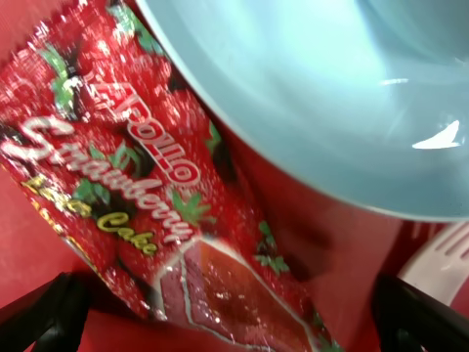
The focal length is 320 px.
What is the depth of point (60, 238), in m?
0.09
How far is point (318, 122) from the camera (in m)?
0.09
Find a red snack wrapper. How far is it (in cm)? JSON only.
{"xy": [86, 117], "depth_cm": 7.9}
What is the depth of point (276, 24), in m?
0.08
